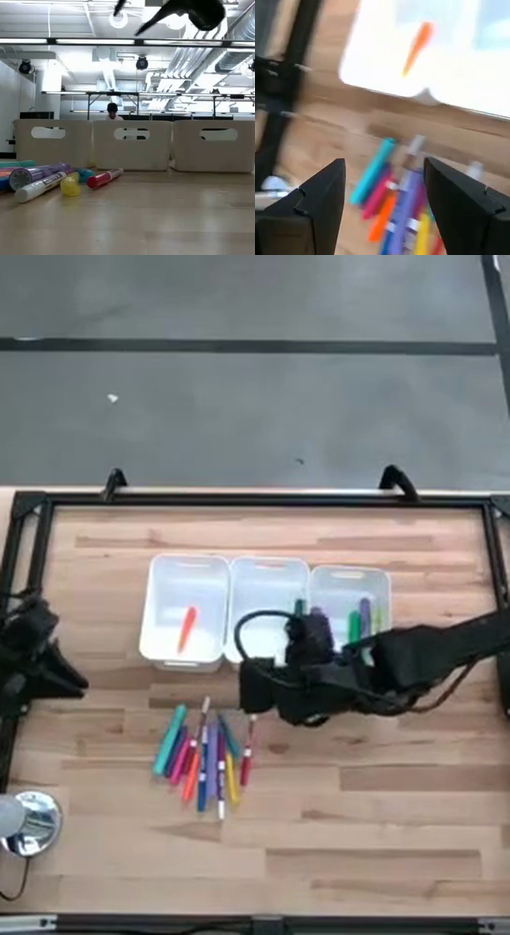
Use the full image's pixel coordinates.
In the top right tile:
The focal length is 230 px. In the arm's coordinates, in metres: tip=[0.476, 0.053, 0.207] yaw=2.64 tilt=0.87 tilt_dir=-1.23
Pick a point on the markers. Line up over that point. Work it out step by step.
Markers: at (396, 202)
Spot straight below the gripper: (495, 167)
Error right in the picture: about -0.125 m
Error up in the picture: about -0.049 m
Picture right, in the arm's axes = (cos(yaw), sin(yaw)) = (cos(2.64), sin(2.64)) = (-0.877, 0.481)
Picture up, in the arm's axes = (-sin(yaw), cos(yaw)) = (-0.481, -0.877)
Move = error right * picture right + error up * picture up = -0.125 * (-0.877, 0.481) + (-0.049) * (-0.481, -0.877) = (0.133, -0.017) m
Target = tip + move = (0.476, 0.053) + (0.133, -0.017) = (0.609, 0.036) m
Distance to move = sqrt(0.133^2 + (-0.017)^2) = 0.134 m
Already lined up (within 0.02 m)? 0.134 >= 0.02, so no
